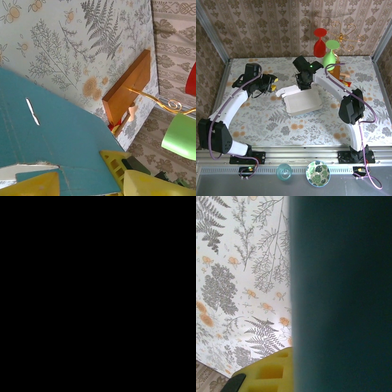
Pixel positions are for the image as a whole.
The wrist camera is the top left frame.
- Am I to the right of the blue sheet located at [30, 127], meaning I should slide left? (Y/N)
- Y
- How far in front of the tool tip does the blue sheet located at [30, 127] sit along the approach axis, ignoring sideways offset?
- 6.6 centimetres
